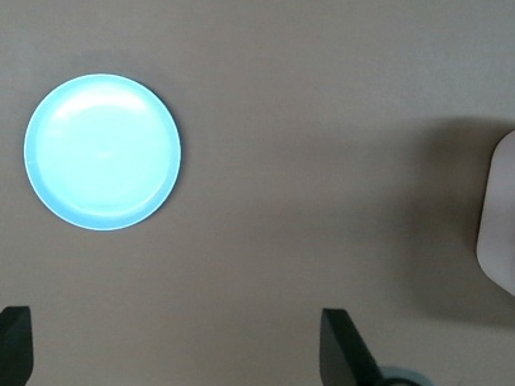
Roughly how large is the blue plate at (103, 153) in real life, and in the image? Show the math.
Real span ≈ 18.7 cm
Edges: (24, 151), (181, 151)
Span in pixels = 181 − 24 = 157 px
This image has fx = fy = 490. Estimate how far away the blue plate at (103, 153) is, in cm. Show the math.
Distance = focal length × real span ÷ span in pixels = 490 × 18.7 ÷ 157 = 58.4 cm
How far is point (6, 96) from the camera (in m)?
0.593
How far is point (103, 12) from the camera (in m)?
0.585
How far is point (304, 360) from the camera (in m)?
0.616
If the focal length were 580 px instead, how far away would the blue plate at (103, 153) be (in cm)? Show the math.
Distance = focal length × real span ÷ span in pixels = 580 × 18.7 ÷ 157 = 69.1 cm
